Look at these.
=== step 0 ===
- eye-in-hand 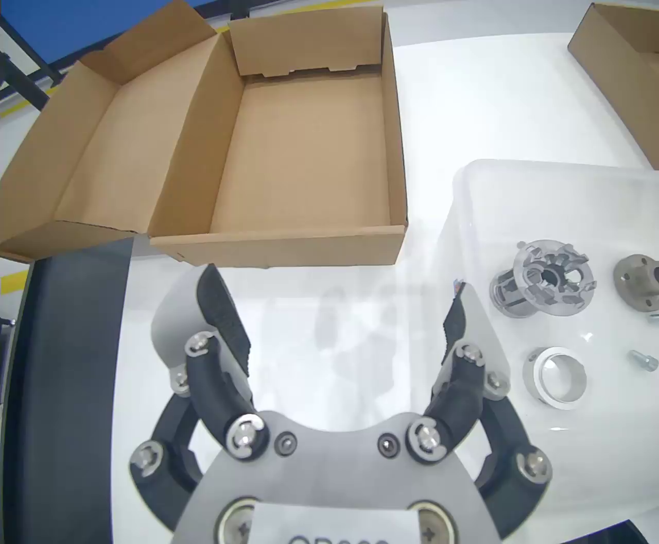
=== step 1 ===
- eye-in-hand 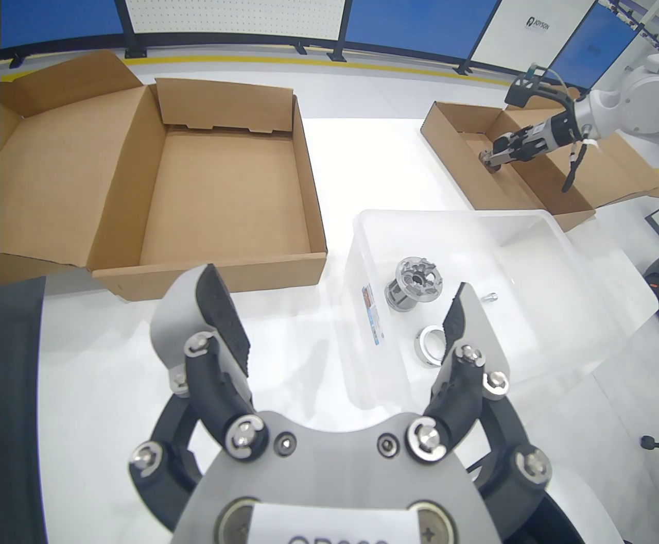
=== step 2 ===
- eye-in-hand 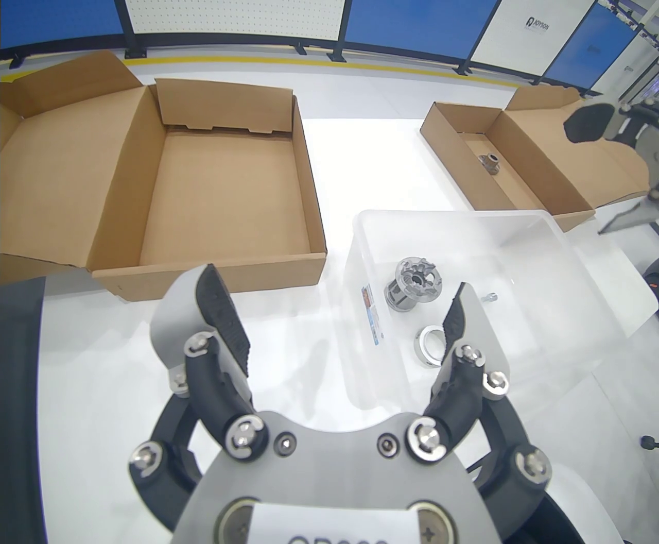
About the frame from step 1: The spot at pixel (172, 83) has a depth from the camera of 13.4 inches.
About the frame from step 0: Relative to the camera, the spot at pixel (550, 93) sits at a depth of 10.3 inches.
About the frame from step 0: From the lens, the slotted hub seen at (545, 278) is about 6.5 inches away.
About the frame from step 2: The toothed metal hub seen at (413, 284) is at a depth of 11.0 inches.
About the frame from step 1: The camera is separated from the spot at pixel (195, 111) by 14.8 inches.
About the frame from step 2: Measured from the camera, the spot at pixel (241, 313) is 11.4 inches away.
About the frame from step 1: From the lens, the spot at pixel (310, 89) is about 59.3 inches away.
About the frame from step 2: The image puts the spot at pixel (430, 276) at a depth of 11.2 inches.
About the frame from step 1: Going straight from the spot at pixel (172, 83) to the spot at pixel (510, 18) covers 120.5 inches.
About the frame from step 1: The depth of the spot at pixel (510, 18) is 72.9 inches.
